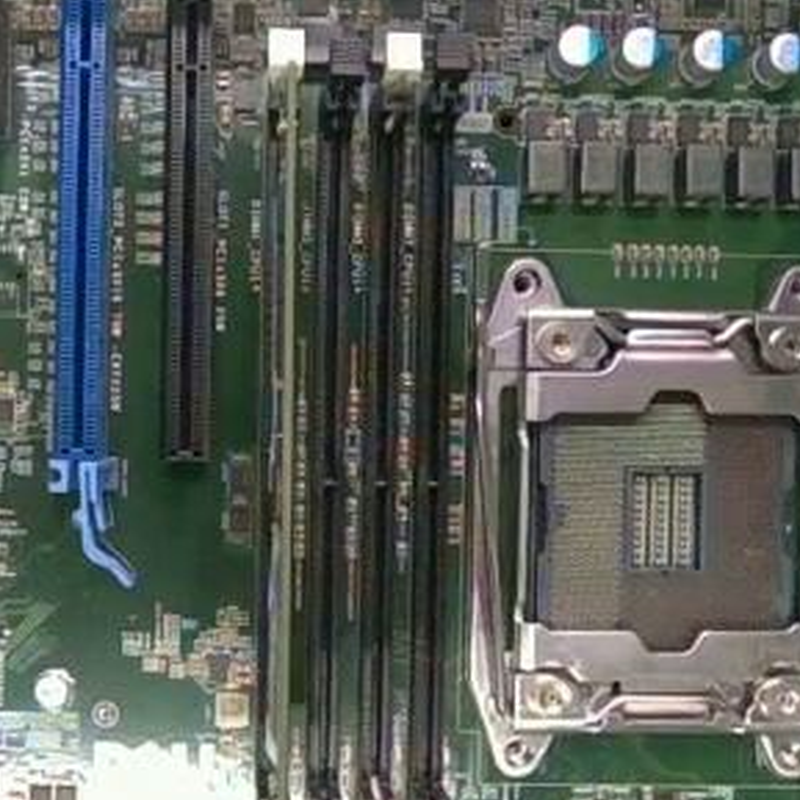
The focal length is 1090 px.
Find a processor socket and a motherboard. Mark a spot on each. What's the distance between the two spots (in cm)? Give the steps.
Processor socket: at (668, 568), depth ≈ 21.7 cm
Motherboard: at (405, 311), depth ≈ 21.8 cm
Offset in the image plane ≈ 7.4 cm
Depth offset = 21.8 − 21.7 = 0.1 cm
Distance = √(offset in the image plane² + depth offset²) = √(7.4² + 0.1²) = 7.4 cm
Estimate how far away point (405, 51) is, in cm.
19.9
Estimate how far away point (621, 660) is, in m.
0.215
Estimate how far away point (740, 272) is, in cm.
21.9
